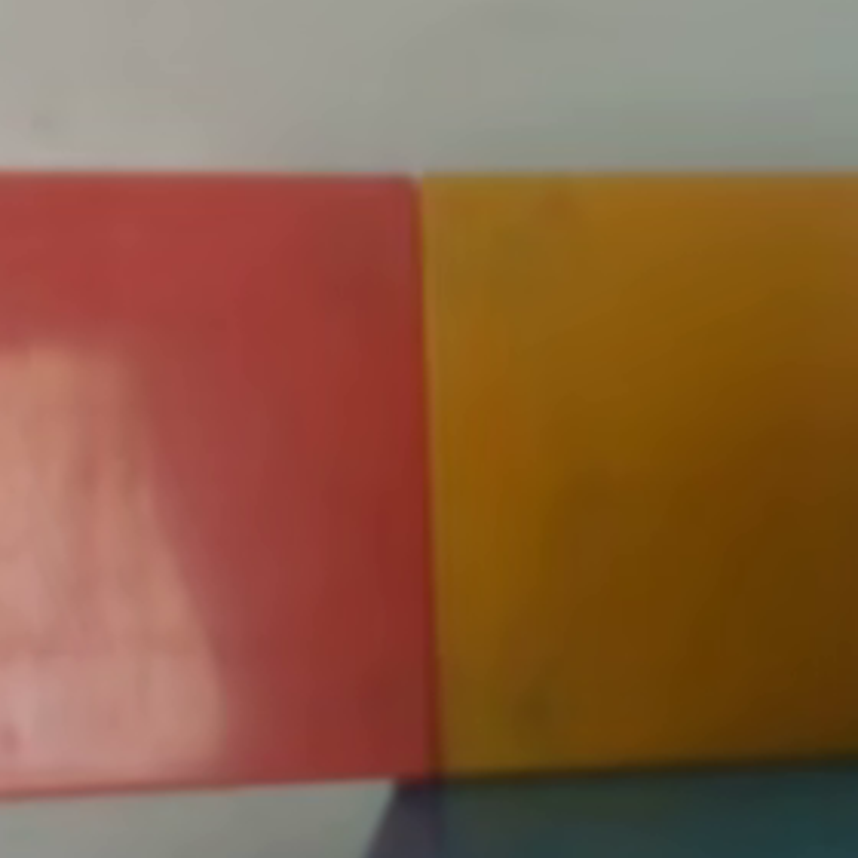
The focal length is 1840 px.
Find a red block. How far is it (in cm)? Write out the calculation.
Location: (105, 436)
Edges: (92, 179), (114, 789)
Size in the image = sqrt((114 - 92)^2 + (789 - 179)^2) = 610 px
Physical size ≈ 4.0 cm
Depth = focal length * physical size / size in the image = 1840 * 4.0 / 610 = 12.1 cm
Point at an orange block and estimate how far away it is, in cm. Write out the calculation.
Location: (718, 390)
Edges: (710, 177), (720, 759)
Size in the image = sqrt((720 - 710)^2 + (759 - 177)^2) = 582 px
Physical size ≈ 4.0 cm
Depth = focal length * physical size / size in the image = 1840 * 4.0 / 582 = 12.6 cm
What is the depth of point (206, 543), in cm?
12.2
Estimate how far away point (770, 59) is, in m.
0.164
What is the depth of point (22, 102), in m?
0.155
